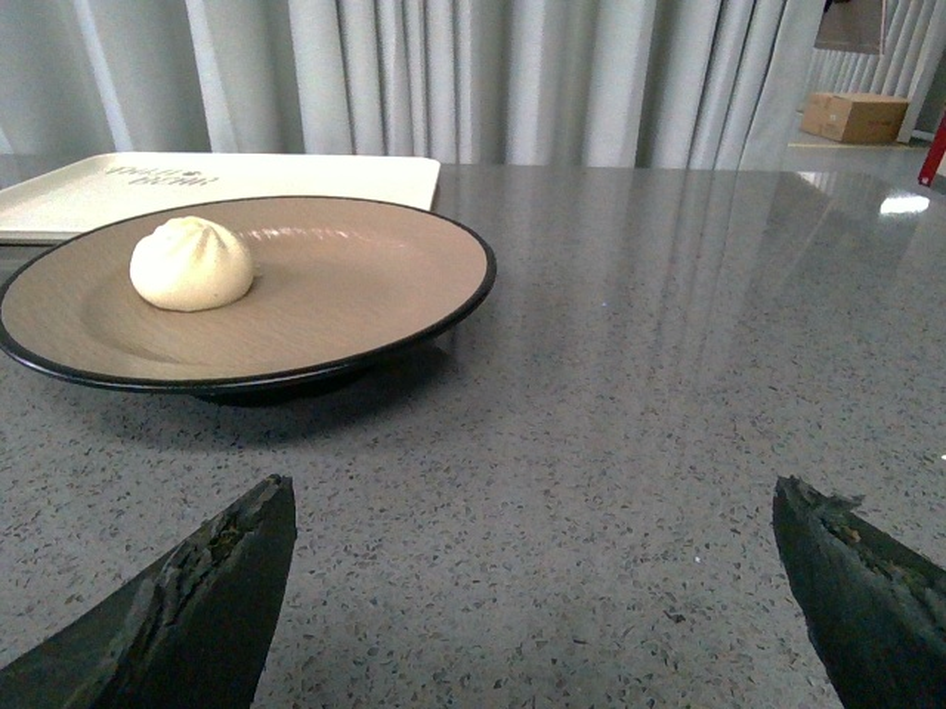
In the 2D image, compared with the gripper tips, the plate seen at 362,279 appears higher.
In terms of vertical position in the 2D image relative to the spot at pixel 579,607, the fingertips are further up.
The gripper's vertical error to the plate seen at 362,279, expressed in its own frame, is 57 mm down.
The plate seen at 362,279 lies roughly 252 mm from the fingertips.
